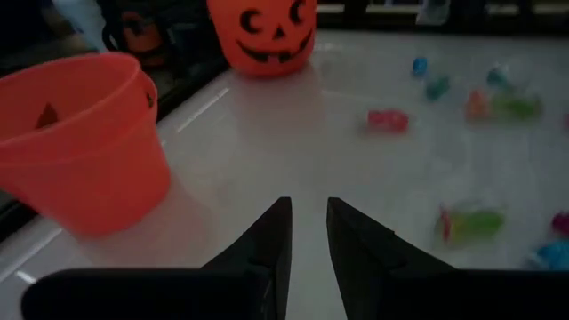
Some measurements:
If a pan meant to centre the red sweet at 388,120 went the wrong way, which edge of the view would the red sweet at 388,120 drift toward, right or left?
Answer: Right
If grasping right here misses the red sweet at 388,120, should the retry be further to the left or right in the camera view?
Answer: Right
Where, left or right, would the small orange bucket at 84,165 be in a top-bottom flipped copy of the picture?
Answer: Left
